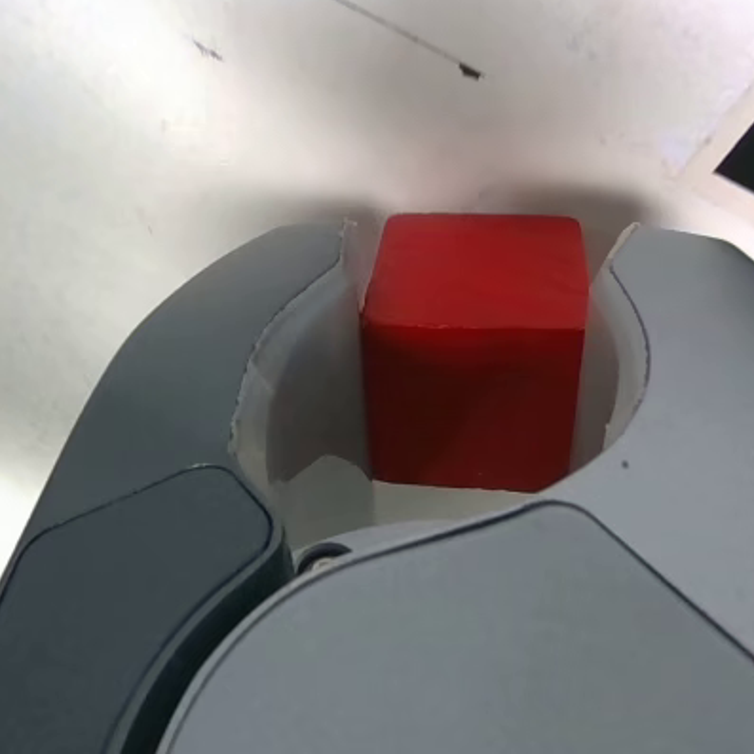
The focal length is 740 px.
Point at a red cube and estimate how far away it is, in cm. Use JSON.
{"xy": [477, 299], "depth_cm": 12.7}
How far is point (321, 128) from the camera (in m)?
0.155
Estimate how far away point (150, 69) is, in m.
0.154
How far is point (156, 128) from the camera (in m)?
0.161
